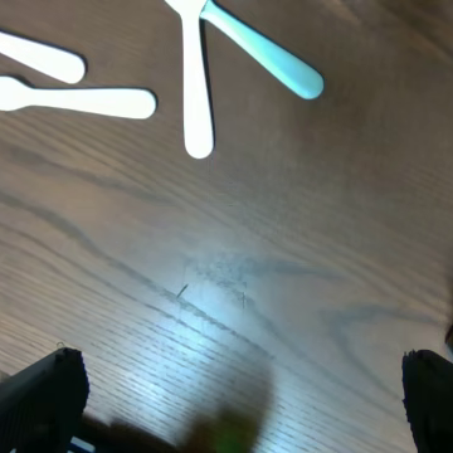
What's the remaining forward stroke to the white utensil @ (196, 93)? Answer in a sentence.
Counting only the direction the gripper points, the white utensil @ (196, 93) is ahead of the jaw tips by 26.1 cm.
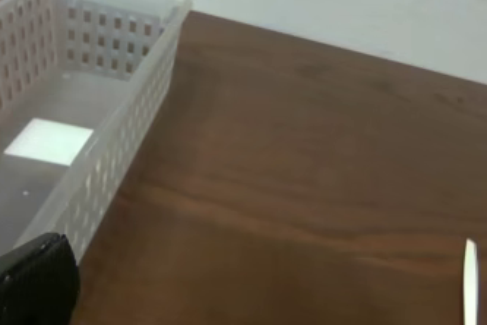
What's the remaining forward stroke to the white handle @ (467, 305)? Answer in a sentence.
Counting only the direction the gripper points, the white handle @ (467, 305) is ahead of the jaw tips by 15.7 cm.
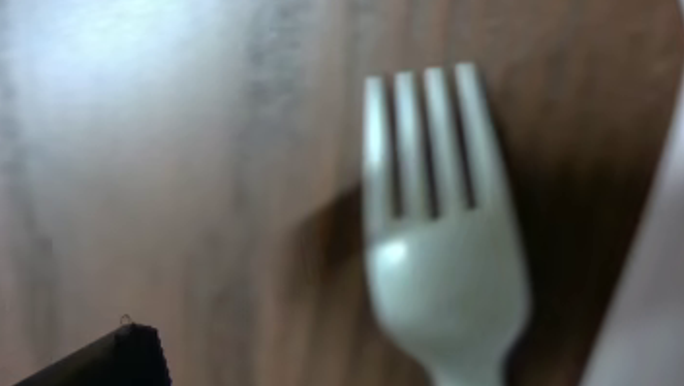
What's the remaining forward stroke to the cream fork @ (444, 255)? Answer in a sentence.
Counting only the direction the gripper points, the cream fork @ (444, 255) is ahead of the jaw tips by 2.1 cm.
